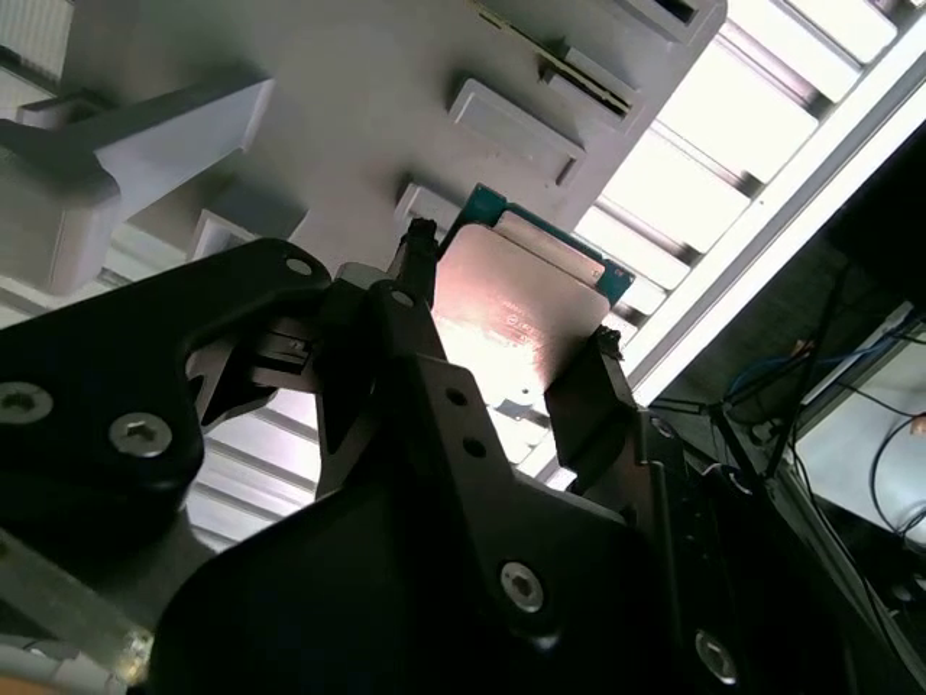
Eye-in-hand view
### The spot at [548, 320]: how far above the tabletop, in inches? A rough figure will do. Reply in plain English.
The spot at [548, 320] is 5 inches above the tabletop.

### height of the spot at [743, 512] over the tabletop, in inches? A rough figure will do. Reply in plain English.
The spot at [743, 512] is 7 inches above the tabletop.

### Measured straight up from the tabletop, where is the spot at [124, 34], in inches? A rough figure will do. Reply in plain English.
Measured up from the tabletop, the spot at [124, 34] is at 0 inches.

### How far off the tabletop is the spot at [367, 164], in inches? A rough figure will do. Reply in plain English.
The spot at [367, 164] is 0 inches above the tabletop.

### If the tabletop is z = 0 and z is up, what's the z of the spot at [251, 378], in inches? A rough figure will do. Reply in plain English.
The spot at [251, 378] is 7 inches above the tabletop.

